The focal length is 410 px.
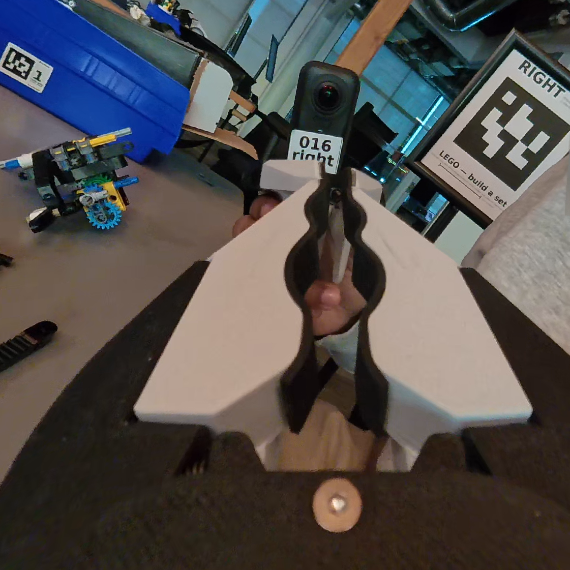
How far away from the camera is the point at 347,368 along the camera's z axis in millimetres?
381

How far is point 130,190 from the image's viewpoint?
406 millimetres

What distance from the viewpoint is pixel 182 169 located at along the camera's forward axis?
0.567 metres

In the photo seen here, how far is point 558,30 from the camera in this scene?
265.3cm

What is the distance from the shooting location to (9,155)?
12.88 inches

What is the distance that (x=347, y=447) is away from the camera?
304mm

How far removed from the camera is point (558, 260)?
10.17 inches

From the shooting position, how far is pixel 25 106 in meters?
0.423

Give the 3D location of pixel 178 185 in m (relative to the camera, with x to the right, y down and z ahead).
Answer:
(-0.122, -0.122, 0.498)

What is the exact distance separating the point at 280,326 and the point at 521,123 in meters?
0.786

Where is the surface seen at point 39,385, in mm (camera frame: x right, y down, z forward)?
(-96, 38, 190)

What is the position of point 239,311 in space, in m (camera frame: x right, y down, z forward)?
(-0.008, 0.005, 0.086)

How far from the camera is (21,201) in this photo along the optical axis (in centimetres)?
28.9
